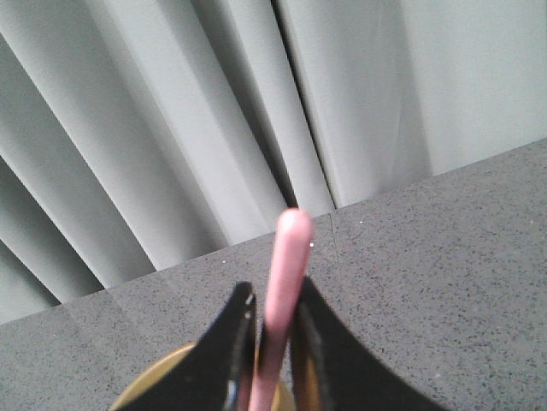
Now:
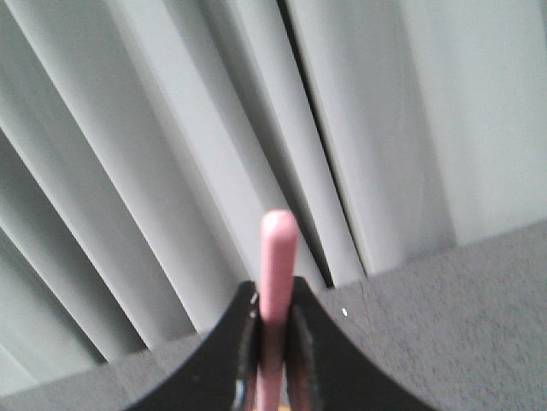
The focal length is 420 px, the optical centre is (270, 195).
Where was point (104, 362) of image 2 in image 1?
[57, 304]
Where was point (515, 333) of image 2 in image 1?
[491, 258]
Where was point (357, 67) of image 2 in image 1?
out of view
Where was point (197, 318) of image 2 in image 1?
[155, 256]
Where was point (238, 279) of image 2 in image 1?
[201, 215]
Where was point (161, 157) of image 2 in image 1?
[106, 73]
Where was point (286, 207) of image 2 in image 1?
[250, 133]
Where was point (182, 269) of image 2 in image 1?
[136, 202]
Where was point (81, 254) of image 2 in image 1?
[23, 188]
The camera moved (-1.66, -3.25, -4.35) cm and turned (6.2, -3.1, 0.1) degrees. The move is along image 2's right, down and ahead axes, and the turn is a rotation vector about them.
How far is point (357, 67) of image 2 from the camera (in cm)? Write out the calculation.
Same point in image 1: out of view, so can't triangulate
Depth ≈ 44.5 cm
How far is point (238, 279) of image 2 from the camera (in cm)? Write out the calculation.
Same point in image 1: (201, 215)
Lens distortion: small
Without the rotation = (201, 215) rotated by (-6.2, 3.1, -0.1) degrees = (224, 261)
Parallax in y = 261 − 279 = -18 px
Pixels from centre = 261 − 195 = 66 px
Depth = (focal length × move down − pixels from centre × move ahead) ÷ parallax = (420 × (-3.25) − 66 × (-4.35)) ÷ (-18) = (-1365 − (-287.1)) ÷ (-18) = -1077.9 ÷ (-18) = 59.9 cm
